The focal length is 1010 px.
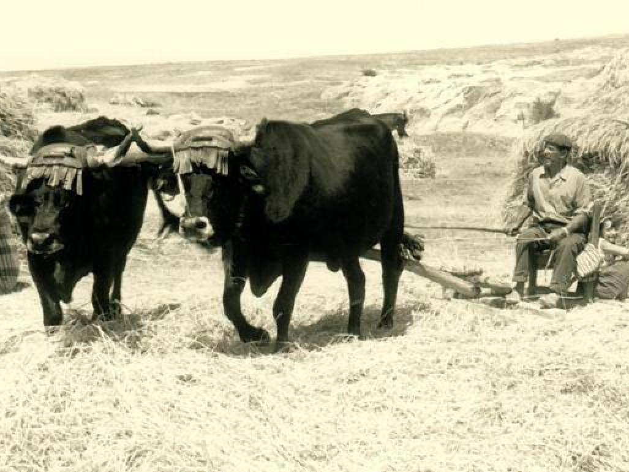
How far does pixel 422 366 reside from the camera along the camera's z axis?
6.12 metres

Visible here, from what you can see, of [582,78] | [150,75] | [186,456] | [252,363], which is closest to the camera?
[186,456]

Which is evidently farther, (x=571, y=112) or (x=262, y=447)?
(x=571, y=112)

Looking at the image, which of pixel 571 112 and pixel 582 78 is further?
pixel 582 78

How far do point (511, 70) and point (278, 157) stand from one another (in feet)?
105

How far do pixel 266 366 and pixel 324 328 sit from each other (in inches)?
58.9

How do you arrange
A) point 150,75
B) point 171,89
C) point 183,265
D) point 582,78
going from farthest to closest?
point 150,75, point 171,89, point 582,78, point 183,265

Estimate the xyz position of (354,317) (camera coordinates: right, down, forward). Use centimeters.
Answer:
(29, 58, 716)

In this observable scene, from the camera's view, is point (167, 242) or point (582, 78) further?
point (582, 78)

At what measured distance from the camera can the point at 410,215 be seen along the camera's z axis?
14523 millimetres

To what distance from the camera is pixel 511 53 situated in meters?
60.8

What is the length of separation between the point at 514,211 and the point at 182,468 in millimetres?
8694

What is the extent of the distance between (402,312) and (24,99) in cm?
635

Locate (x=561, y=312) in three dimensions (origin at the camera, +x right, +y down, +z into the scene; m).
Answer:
(1.94, 0.60, 7.94)

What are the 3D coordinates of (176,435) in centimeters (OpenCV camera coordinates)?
(-65, 93, 471)

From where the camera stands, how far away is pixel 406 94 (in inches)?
1246

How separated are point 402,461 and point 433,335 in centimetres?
237

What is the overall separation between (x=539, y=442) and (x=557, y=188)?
13.6ft

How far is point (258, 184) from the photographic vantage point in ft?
20.4

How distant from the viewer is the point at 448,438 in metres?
5.00

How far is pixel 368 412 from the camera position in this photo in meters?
5.36

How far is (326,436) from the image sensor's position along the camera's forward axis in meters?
4.97

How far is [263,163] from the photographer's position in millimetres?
6324
